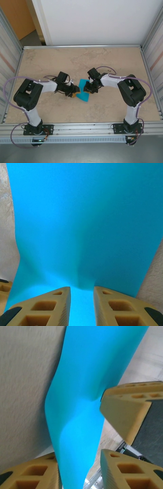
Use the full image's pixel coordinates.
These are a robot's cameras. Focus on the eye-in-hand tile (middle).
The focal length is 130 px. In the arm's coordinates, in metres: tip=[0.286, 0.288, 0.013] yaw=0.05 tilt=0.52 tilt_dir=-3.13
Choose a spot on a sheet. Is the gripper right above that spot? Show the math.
Sheet: at (90, 221)
Spot straight below the gripper: (85, 289)
Gap right in the picture ~ 0.004 m
Gap up in the picture ~ 0.051 m
Picture right, in the arm's axes = (cos(yaw), sin(yaw)) = (cos(0.05), sin(0.05)) = (0.999, 0.050)
Picture up, in the arm's axes = (-sin(yaw), cos(yaw)) = (-0.050, 0.999)
Move = gap right * picture right + gap up * picture up = 0.004 * (0.999, 0.050) + 0.051 * (-0.050, 0.999) = (0.001, 0.051) m
Goal = tip + move = (0.286, 0.288) + (0.001, 0.051) = (0.287, 0.339) m
Distance to move = sqrt(0.001**2 + 0.051**2) = 0.051 m
Lined up (within 0.02 m)? 0.051 >= 0.02, so no
